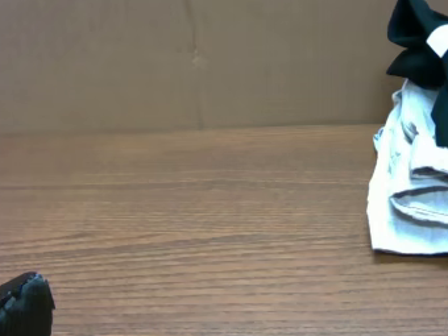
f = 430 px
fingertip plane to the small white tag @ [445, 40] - 29.6 cm
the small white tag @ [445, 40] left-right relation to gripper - right
